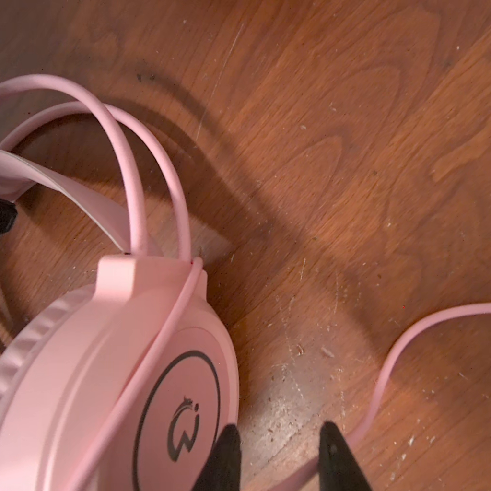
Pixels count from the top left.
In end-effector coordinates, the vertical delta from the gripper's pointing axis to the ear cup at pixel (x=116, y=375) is 0.018 m up.
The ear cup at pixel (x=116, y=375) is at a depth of 0.092 m.
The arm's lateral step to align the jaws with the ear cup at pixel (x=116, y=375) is 0.045 m left.
